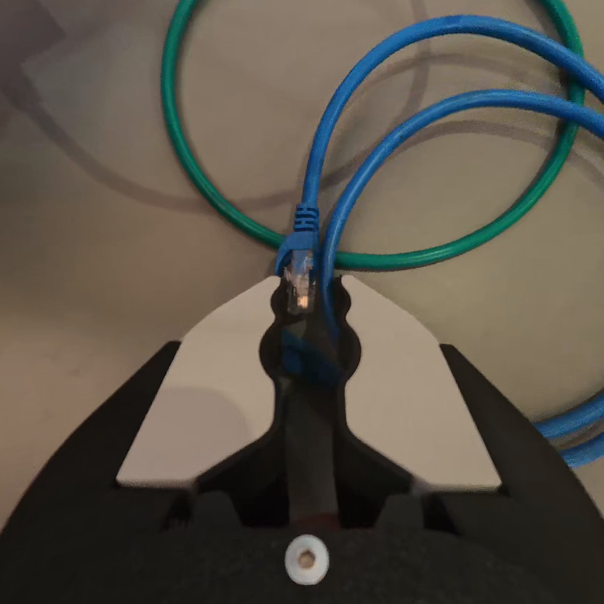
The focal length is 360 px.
Prompt: Pick the nearer of pixel (x=579, y=490) and the blue boot seen at (x=309, y=363).
Response: pixel (x=579, y=490)

Prompt: Estimate how far pixel (x=108, y=438) lies from the blue boot seen at (x=309, y=363) in the physical scene.
Response: 8.1 cm

Prompt: For this image, determine the depth of pixel (x=360, y=446).
Response: 6.8 cm

